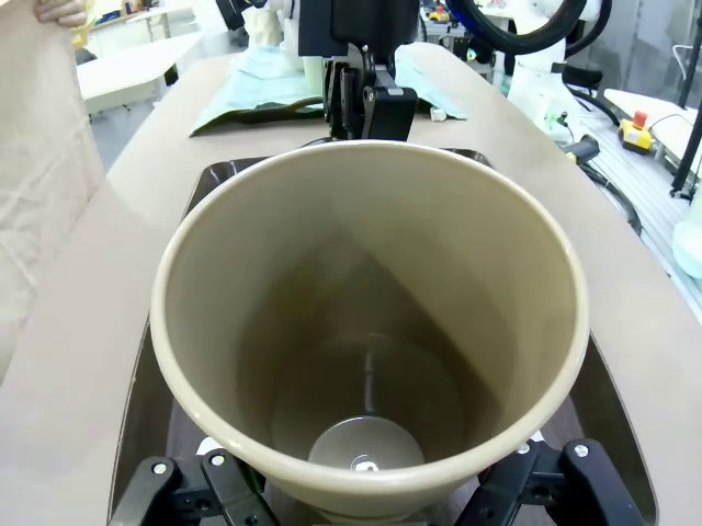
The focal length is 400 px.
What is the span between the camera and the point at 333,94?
0.944ft

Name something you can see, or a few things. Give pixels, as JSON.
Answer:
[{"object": "beige cloth", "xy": [44, 186]}]

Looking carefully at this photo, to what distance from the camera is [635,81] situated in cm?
270.9

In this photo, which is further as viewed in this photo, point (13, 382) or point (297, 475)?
point (13, 382)

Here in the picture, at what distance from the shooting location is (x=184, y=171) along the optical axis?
1.392 feet

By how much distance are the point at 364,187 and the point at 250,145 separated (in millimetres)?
399

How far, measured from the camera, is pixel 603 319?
0.267 metres

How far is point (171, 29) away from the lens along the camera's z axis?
296.1 cm

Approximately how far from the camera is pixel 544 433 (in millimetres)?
205

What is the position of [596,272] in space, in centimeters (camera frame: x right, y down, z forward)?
(21.5, 0.2, 30.3)

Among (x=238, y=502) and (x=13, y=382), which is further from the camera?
(x=13, y=382)

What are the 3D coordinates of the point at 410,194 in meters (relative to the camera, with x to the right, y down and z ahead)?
(0.016, -0.020, 0.105)

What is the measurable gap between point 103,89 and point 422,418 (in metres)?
1.149

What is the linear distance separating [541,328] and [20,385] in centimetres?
34.0

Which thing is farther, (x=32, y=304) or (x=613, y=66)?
(x=613, y=66)

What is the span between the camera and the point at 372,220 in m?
0.115

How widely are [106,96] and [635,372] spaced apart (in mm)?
1200

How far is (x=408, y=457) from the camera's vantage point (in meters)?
0.163
